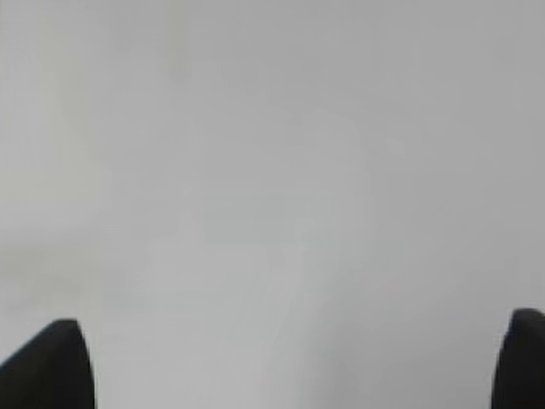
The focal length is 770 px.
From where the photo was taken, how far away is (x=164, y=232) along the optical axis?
0.333 metres

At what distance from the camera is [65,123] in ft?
1.093

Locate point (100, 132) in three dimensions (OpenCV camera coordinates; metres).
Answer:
(-0.073, -0.030, 0.334)

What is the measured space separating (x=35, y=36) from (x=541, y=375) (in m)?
0.286

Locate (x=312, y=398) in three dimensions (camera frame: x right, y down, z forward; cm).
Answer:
(1.7, 8.4, 33.2)

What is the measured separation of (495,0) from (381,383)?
0.579 ft

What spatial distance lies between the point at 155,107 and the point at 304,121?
0.212 feet

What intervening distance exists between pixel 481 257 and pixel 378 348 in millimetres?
61

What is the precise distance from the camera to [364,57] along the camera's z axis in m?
0.339

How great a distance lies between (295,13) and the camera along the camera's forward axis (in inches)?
13.34

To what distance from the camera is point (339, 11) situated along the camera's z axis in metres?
0.340

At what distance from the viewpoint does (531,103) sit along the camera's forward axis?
341 mm

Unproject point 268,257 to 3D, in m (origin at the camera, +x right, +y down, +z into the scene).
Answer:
(-0.002, 0.023, 0.334)

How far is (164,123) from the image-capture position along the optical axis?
33.5 cm

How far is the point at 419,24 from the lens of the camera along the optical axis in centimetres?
34.1

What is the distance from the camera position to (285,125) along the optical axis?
1.105 feet

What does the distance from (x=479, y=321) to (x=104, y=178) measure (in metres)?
0.174

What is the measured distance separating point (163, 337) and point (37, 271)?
0.195ft
